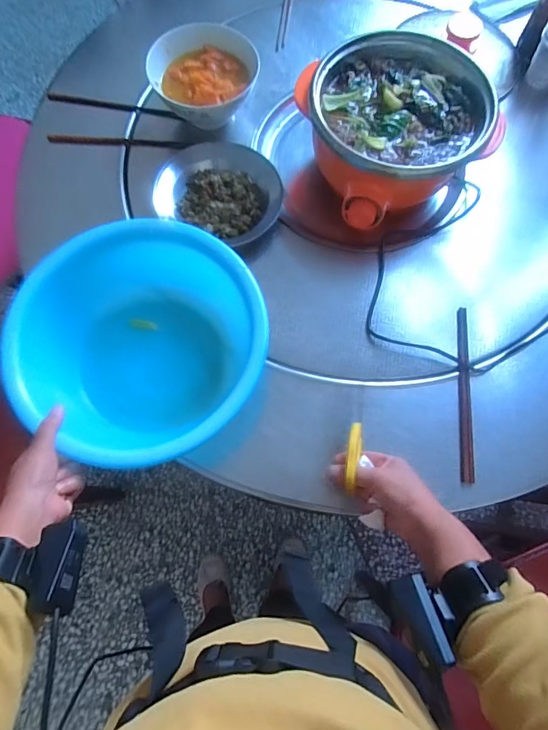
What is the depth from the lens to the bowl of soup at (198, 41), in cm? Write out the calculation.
Edges: (158, 38), (245, 99)
Real span across the view ≈ 17.7 cm
Apparent span = √((245 - 158)² + (99 - 38)²) = 106 px
Focal length ≈ 420 px
Distance = focal length · real span / apparent span = 420 · 17.7 / 106 = 70.1 cm
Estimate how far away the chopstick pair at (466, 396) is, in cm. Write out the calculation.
Edges: (461, 307), (468, 485)
Real span across the view ≈ 24.6 cm
Apparent span = √((468 - 461)² + (485 - 307)²) = 178 px
Distance = focal length · real span / apparent span = 420 · 24.6 / 178 = 58.0 cm
